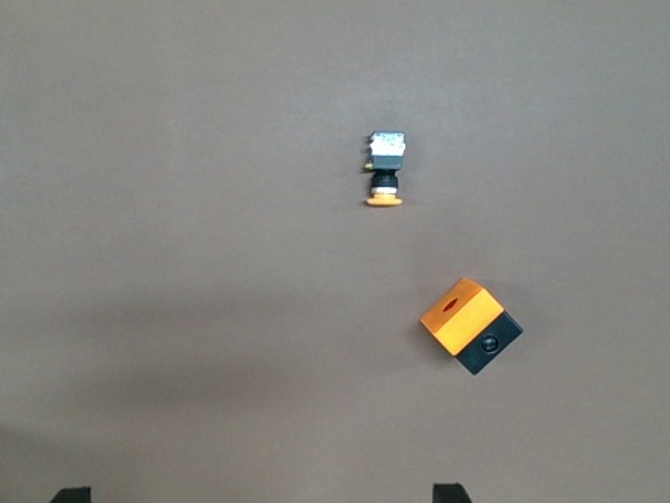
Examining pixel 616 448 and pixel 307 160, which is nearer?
pixel 307 160

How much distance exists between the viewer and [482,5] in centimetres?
64.4

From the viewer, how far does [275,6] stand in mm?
631

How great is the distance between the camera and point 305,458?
2.272ft

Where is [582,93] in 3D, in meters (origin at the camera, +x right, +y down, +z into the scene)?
(0.271, -0.173, 0.662)

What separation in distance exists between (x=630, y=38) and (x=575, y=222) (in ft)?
0.67

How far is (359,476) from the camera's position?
27.54 inches

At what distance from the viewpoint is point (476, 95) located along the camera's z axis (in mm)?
655

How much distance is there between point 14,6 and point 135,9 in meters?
0.13

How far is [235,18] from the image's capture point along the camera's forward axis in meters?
0.63

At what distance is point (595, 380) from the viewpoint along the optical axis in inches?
27.64

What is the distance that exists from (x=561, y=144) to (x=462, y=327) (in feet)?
0.78

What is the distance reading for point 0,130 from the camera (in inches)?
24.76

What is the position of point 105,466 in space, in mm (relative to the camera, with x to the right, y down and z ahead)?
(-281, 263, 677)

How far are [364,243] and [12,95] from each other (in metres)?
0.42

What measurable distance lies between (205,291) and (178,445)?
7.65 inches

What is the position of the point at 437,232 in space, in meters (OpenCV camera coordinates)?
(0.116, -0.020, 0.670)

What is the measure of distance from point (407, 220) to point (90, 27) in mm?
406

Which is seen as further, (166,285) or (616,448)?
(616,448)

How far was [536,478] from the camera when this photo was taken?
0.71 m

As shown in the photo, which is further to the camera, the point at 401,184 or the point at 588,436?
the point at 588,436
